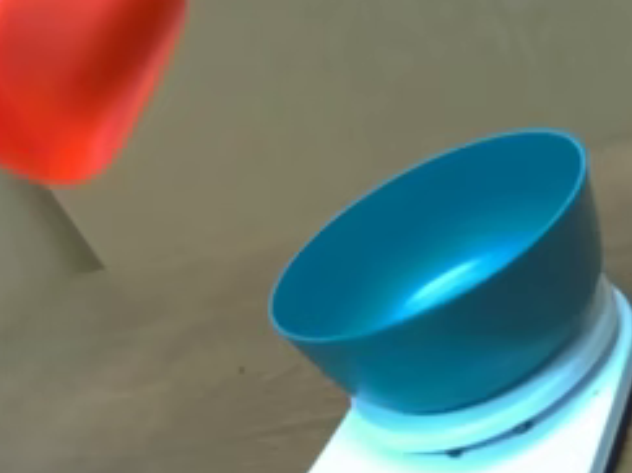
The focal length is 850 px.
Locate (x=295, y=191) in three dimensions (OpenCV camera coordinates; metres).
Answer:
(-0.018, -0.044, 0.850)

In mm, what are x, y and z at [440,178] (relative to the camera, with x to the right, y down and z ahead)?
(71, -32, 469)

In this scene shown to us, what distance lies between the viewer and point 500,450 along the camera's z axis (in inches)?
14.01

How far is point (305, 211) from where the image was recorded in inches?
33.74

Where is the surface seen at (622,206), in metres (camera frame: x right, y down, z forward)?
(0.201, -0.020, 0.536)

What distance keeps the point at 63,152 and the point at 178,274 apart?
0.750 m

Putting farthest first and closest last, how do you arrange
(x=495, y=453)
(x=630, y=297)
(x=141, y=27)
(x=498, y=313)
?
(x=630, y=297), (x=495, y=453), (x=498, y=313), (x=141, y=27)

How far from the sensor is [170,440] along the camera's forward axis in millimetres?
586

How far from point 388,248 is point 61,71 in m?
0.319

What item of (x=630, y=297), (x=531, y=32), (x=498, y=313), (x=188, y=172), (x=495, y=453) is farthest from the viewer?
(x=188, y=172)

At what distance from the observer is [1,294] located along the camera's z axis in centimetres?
105.0

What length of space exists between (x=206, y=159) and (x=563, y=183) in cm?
53.9

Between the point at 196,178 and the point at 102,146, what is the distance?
742 millimetres

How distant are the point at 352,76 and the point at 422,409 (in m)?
0.429

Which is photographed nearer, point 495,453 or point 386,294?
point 495,453

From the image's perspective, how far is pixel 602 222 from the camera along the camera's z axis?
53.4 centimetres

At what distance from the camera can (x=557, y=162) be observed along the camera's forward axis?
408 millimetres

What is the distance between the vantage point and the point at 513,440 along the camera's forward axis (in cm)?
35.6

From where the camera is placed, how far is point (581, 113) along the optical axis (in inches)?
25.16

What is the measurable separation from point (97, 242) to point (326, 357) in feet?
2.538

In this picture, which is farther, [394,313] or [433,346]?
[394,313]

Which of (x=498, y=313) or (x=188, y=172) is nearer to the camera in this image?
(x=498, y=313)

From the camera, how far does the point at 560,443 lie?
340 mm
